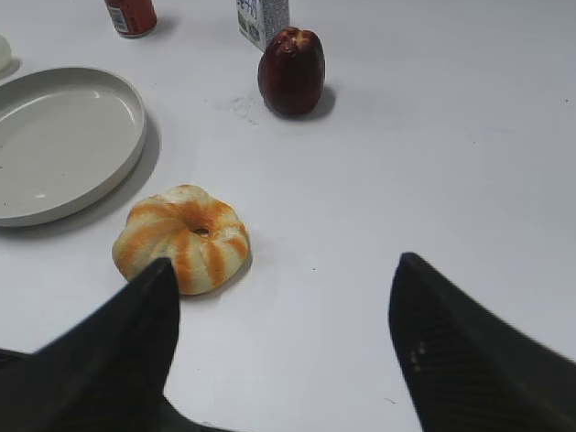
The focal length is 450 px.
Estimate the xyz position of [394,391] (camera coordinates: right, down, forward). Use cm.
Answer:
(7.3, 12.1, 31.8)

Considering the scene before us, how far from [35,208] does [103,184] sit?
0.257ft

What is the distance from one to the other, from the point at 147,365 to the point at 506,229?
362 mm

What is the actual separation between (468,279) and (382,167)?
135 mm

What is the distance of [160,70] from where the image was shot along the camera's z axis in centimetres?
55.6

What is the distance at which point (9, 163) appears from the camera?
1.530 feet

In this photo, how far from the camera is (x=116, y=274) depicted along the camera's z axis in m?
0.388

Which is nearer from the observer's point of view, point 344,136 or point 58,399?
point 58,399

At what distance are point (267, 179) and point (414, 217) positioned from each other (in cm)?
14.2

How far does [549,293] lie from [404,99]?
9.72 inches

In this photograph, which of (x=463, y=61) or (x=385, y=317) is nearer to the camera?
(x=385, y=317)

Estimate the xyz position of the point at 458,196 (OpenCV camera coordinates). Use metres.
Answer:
(0.155, -0.018, 0.410)

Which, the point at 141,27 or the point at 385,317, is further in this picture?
the point at 141,27

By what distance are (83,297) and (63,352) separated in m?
0.332

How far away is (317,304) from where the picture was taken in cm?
35.9

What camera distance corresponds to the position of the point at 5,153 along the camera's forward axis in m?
0.476

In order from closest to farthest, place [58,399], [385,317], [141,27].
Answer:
[58,399] < [385,317] < [141,27]

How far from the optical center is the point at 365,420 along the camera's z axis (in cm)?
30.8

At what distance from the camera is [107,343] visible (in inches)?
3.07

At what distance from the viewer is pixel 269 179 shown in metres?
0.438

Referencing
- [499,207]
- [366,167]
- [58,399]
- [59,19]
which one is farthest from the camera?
[59,19]

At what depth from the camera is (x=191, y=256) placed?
0.346 m

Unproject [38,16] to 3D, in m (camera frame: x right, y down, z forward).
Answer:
(-0.367, -0.294, 0.655)
